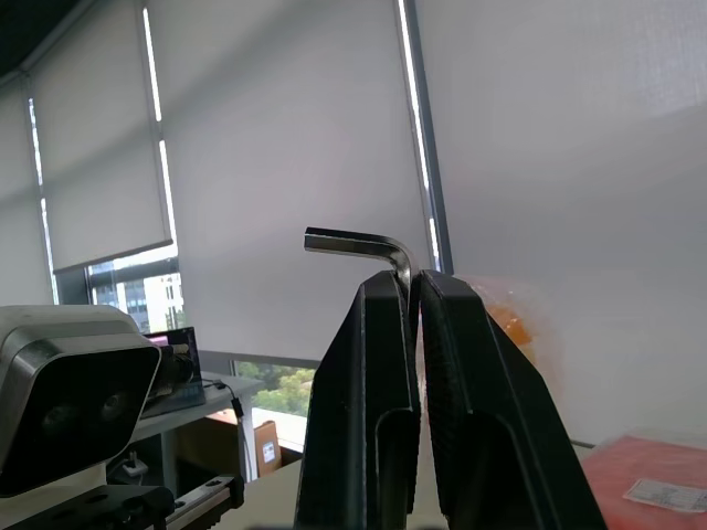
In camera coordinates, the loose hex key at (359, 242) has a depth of 102 millimetres.
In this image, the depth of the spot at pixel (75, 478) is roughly 144 millimetres.
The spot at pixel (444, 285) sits 84 millimetres from the camera.
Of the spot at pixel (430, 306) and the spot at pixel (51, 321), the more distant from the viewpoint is the spot at pixel (51, 321).
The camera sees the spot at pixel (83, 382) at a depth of 118 millimetres.
